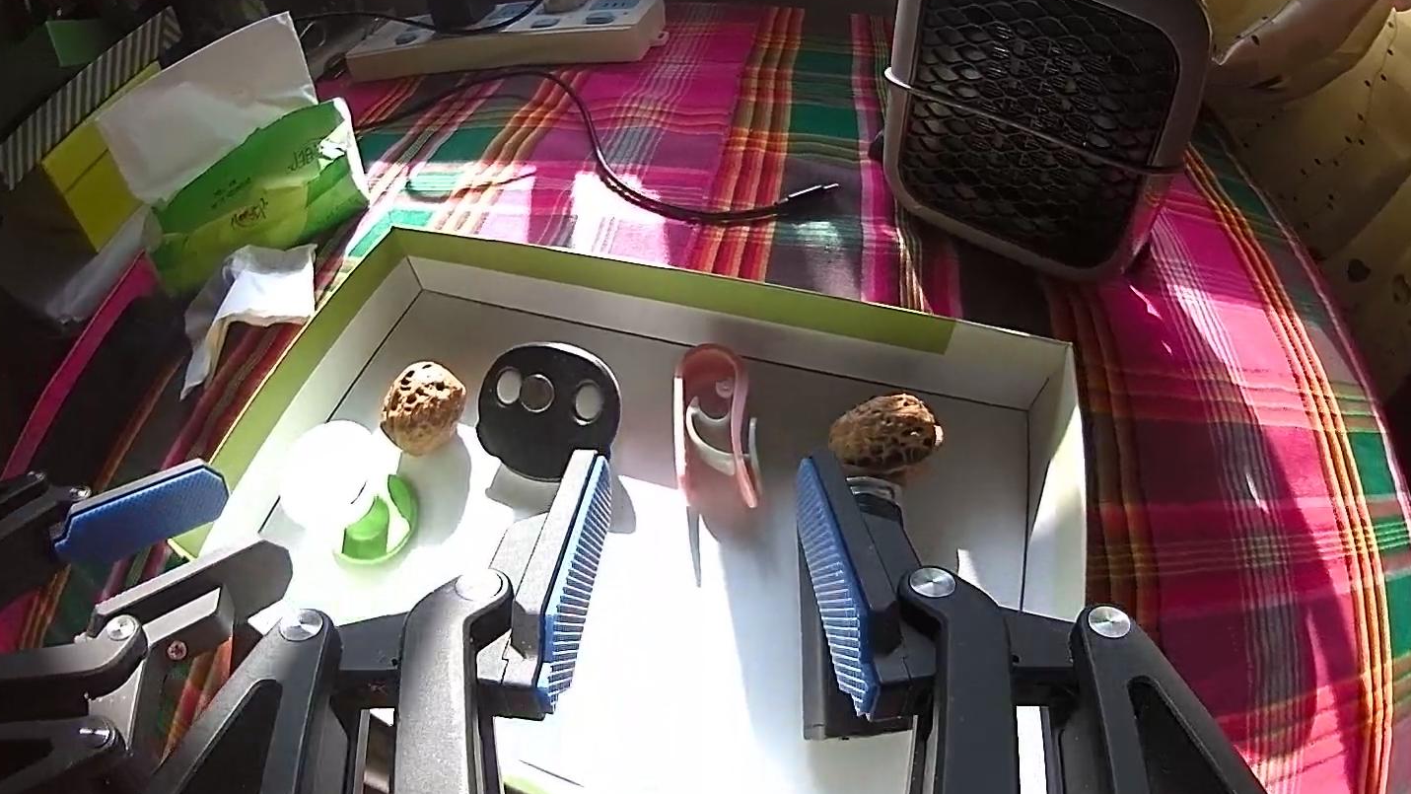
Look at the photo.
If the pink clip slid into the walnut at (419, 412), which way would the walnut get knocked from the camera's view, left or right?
left
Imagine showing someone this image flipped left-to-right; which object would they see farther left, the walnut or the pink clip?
the pink clip
